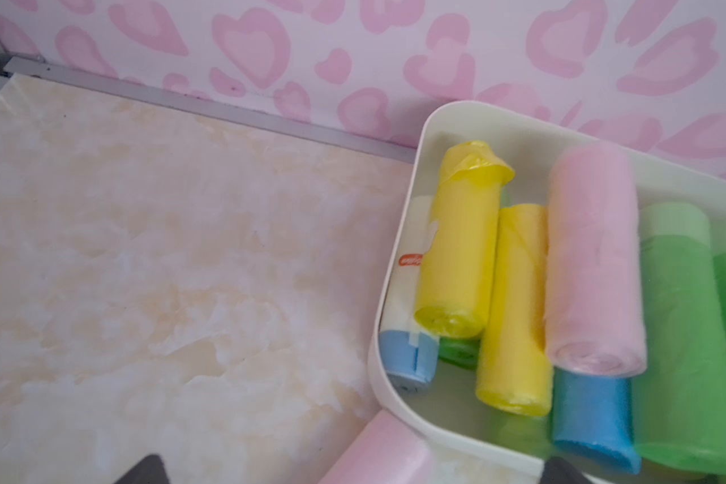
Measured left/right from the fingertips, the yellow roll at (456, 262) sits 67 mm right.
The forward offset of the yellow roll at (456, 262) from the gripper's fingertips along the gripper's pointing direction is 153 mm.
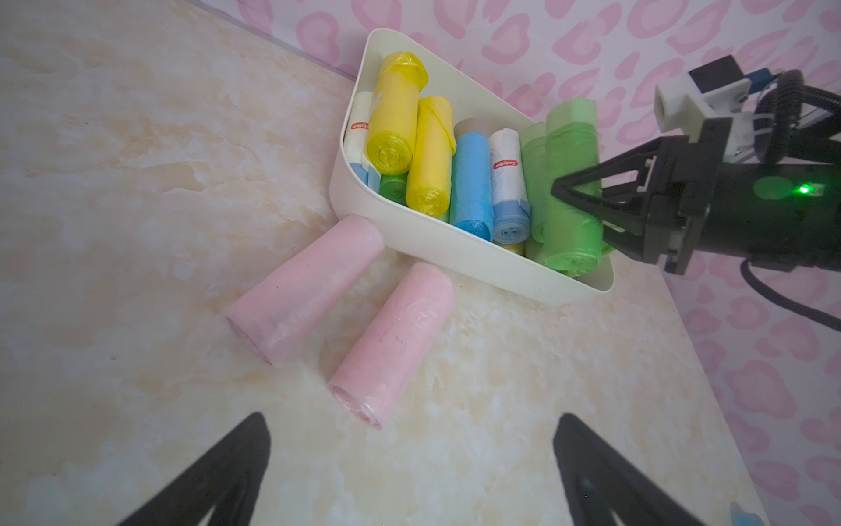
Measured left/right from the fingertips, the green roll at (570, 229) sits 130 mm right.
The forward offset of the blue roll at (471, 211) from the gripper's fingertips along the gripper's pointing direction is 211 mm.
